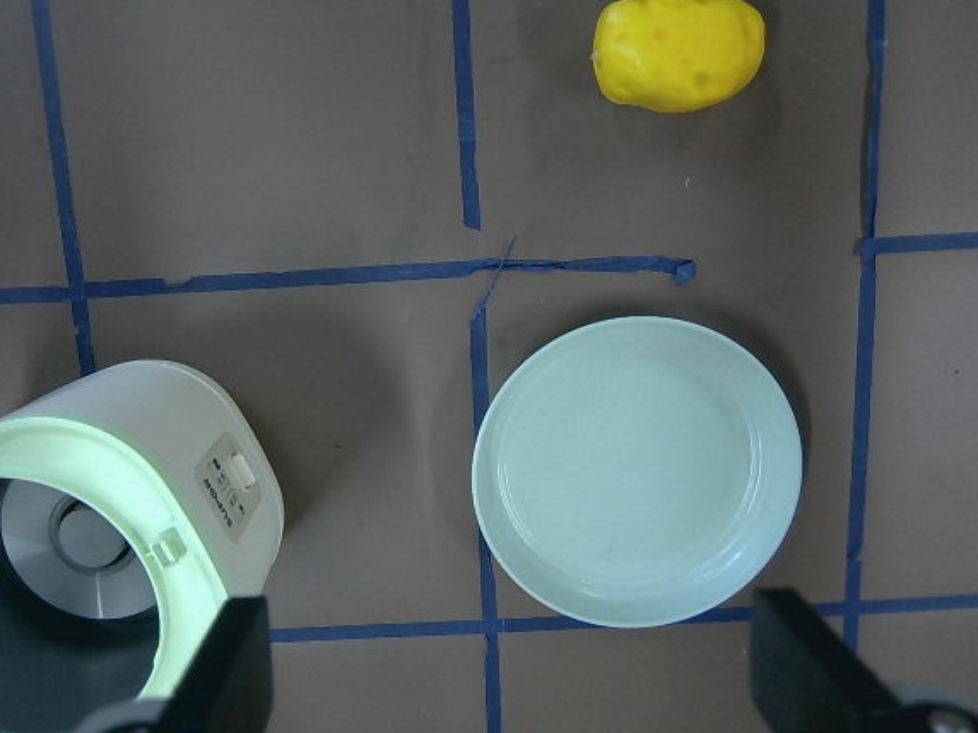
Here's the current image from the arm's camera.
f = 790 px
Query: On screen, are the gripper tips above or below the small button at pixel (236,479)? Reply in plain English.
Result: In the photo, the gripper tips are below the small button at pixel (236,479).
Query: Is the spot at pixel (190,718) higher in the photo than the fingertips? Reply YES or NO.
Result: NO.
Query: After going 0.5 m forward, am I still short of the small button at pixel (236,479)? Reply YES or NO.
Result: NO
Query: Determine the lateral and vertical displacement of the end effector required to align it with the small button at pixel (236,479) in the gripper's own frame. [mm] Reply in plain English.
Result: The in-plane displacement from the gripper axis to the small button at pixel (236,479) amounts to 125 mm to the left and 49 mm down.
